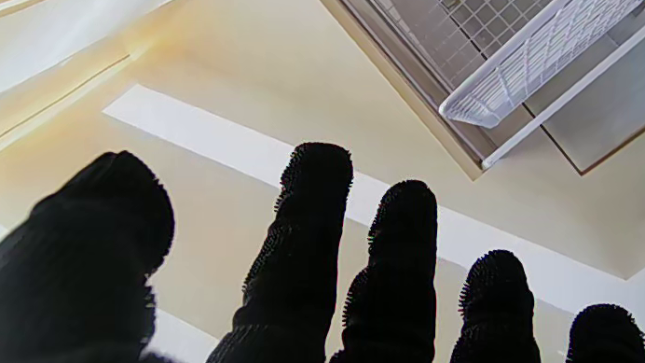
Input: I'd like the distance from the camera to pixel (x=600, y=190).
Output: approx. 48.0 cm
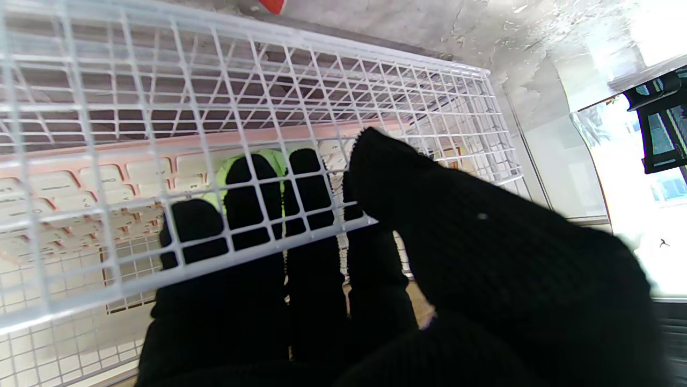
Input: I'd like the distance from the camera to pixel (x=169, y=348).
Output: approx. 7.5 cm
